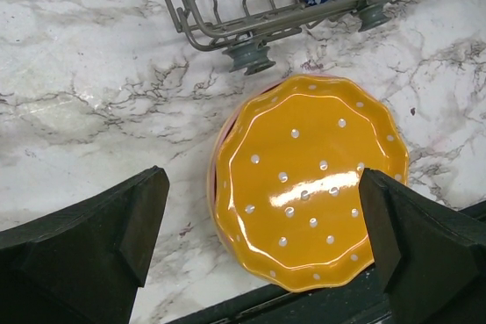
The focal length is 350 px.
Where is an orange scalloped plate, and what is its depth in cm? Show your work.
Pixel: (306, 178)
Endpoints: (262, 278), (345, 79)
Apparent size = sqrt((345 - 262)^2 + (278 - 79)^2) = 216 px
Actual size ≈ 19.2 cm
Depth = focal length * actual size / apparent size = 350 * 19.2 / 216 = 31.1 cm
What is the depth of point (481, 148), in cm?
46.6
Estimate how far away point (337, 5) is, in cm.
26.2
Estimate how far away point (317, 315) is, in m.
0.36
